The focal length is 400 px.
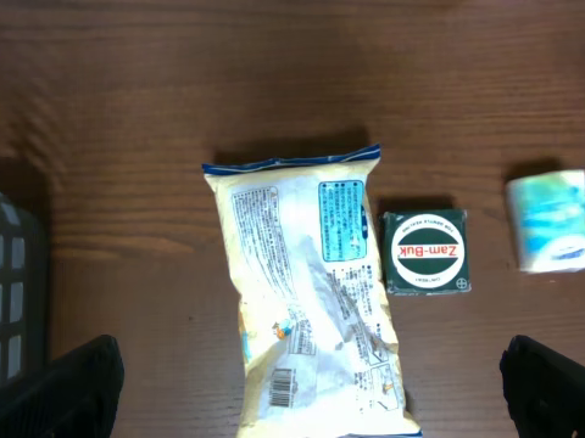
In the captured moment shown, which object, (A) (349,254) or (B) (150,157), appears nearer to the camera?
(A) (349,254)

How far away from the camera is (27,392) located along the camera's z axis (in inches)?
2.69

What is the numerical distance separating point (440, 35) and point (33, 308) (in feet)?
1.30

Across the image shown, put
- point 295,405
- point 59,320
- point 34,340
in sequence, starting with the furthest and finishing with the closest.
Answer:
point 59,320, point 34,340, point 295,405

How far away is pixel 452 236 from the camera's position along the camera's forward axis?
292 mm

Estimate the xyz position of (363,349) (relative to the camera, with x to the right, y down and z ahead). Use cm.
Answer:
(5.0, 9.2, 27.5)

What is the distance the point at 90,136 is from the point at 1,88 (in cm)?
9.2

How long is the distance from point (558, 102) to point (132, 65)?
369 mm

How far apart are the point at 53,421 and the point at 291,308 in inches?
8.48

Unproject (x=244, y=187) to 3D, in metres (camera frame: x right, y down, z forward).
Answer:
(-0.035, -0.023, 0.292)

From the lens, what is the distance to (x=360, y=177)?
291 mm

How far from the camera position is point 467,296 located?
0.31m

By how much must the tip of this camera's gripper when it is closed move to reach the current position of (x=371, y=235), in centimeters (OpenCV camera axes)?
(5.6, -2.2, 19.8)

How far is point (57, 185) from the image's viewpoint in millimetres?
338

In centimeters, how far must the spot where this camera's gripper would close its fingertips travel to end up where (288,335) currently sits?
19.8

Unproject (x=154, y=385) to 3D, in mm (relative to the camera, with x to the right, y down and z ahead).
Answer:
(-110, 132, 317)

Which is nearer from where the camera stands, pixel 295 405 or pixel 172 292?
pixel 295 405

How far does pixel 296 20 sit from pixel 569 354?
0.36m

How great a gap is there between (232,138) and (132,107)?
0.09 meters

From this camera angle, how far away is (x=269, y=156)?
33.3 cm

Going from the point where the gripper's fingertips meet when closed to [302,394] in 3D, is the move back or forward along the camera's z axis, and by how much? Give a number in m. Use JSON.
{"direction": "forward", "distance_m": 0.177}

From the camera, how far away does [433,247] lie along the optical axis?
0.961 feet

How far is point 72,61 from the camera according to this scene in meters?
0.35

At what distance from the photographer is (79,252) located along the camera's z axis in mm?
331

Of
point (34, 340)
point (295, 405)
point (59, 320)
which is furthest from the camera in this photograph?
point (59, 320)

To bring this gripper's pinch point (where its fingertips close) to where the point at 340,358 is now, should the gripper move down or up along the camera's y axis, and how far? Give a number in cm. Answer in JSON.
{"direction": "down", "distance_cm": 6.2}

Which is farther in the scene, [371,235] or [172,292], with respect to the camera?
[172,292]
